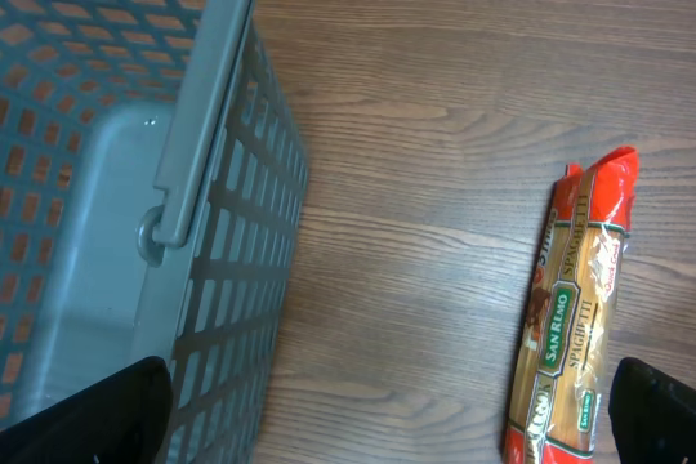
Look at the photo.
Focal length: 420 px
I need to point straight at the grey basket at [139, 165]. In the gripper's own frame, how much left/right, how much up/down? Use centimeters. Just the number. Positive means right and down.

[-26.1, 5.8]

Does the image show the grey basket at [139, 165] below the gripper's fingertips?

no

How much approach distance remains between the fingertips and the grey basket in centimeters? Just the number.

35.9

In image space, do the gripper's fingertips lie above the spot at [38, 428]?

yes

